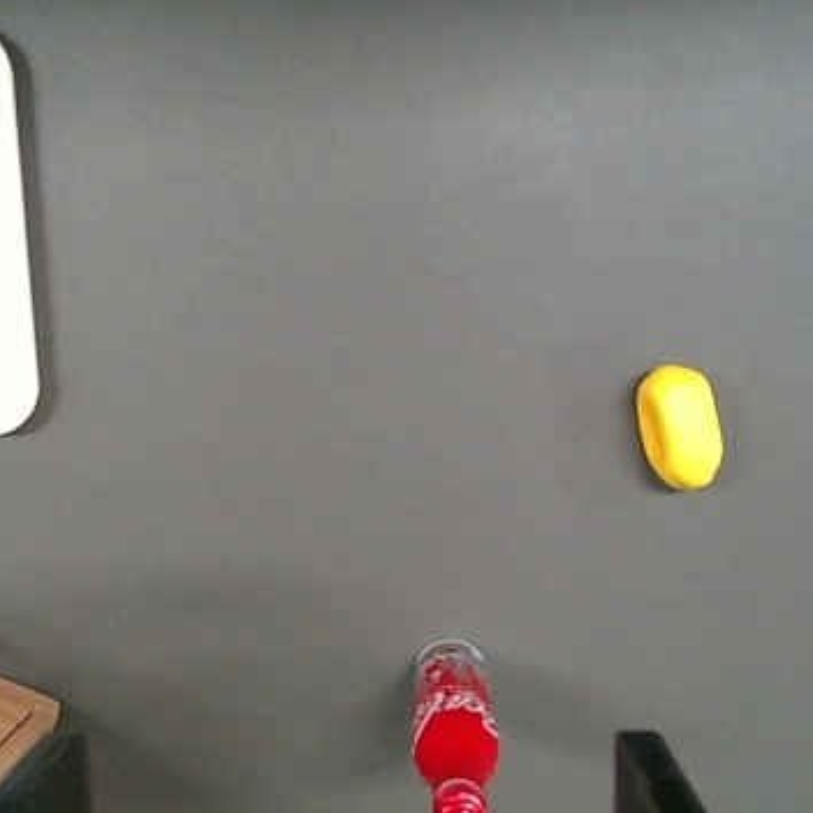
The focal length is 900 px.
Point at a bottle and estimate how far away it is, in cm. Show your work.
Pixel: (457, 742)
Opposite edges: (413, 743), (499, 743)
Apparent size = 499 - 413 = 86 px
Physical size: about 4.8 cm
Distance from the camera = focal length * physical size / apparent size = 900 * 4.8 / 86 = 50.2 cm
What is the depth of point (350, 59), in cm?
57.3
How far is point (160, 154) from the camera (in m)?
0.581
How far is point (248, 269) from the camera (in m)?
0.592
